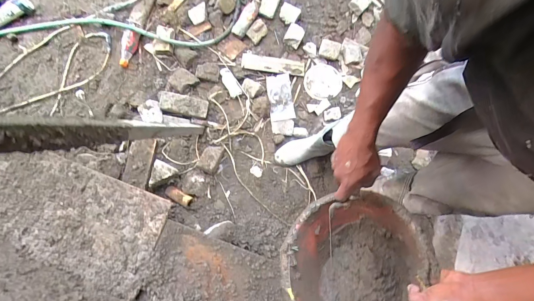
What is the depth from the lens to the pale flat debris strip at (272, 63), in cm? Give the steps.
Opposite edges: (241, 60), (304, 69)
True span across the view ≈ 29.2 cm
Span in pixels = √((304 - 241)² + (69 - 60)²) = 64 px
Focal length ≈ 280 px
Distance from the camera = focal length · true span / span in pixels = 280 · 29.2 / 64 = 127.8 cm
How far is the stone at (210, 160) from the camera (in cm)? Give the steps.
Opposite edges: (221, 146), (206, 173)
True span across the view ≈ 13.0 cm
Span in pixels = √((221 - 206)² + (173 - 146)²) = 31 px
Distance from the camera = focal length · true span / span in pixels = 280 · 13.0 / 31 = 117.4 cm
